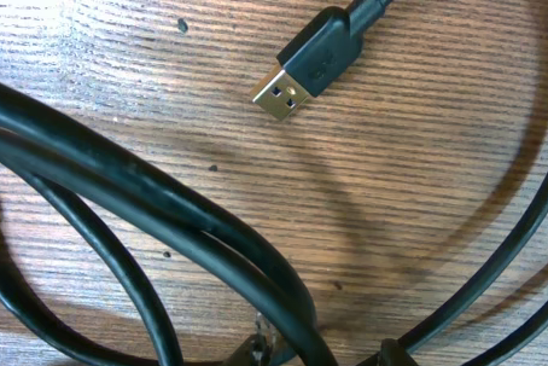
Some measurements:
the black USB plug near [322, 50] distance from fingertips:
77 millimeters
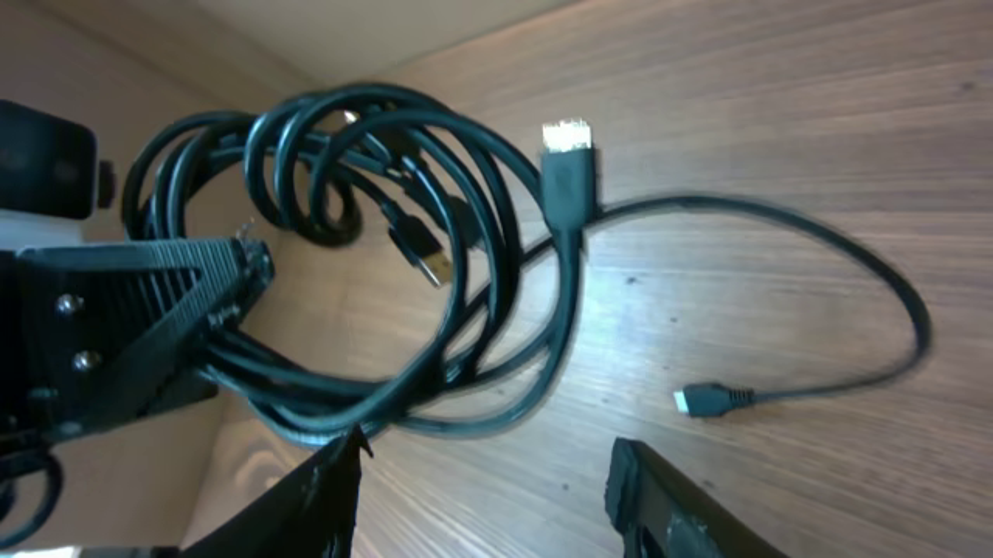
the black USB plug near [705, 400] distance from fingertips:
261 millimeters
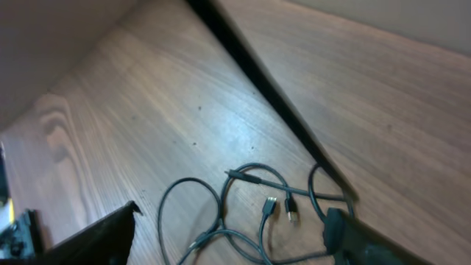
the black USB plug near [290, 203] distance from fingertips:
272 millimeters
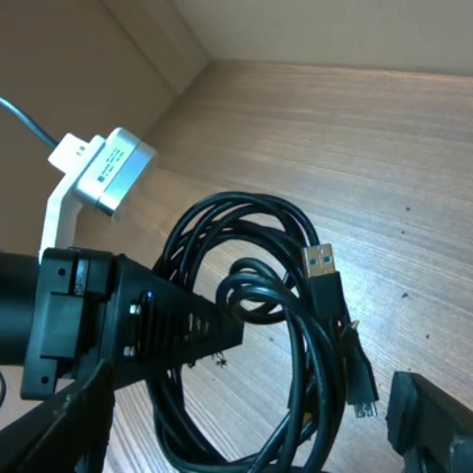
the black USB plug near [318, 256] distance from fingertips:
104 millimeters
